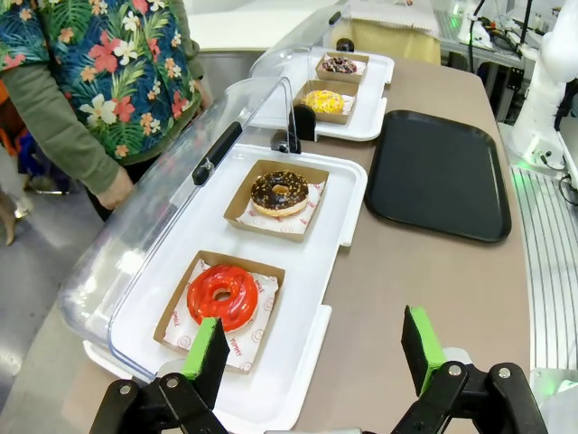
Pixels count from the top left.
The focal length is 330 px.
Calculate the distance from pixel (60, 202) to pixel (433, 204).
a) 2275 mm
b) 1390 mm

a) 2275 mm

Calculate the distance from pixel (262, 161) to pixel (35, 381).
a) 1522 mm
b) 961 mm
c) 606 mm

a) 1522 mm

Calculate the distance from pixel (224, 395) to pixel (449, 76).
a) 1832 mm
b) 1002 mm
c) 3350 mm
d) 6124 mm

b) 1002 mm

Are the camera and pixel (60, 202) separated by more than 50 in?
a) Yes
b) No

a) Yes

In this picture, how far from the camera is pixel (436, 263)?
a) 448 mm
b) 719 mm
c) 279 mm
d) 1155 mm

a) 448 mm

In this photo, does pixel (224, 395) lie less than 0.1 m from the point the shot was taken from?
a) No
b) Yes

a) No

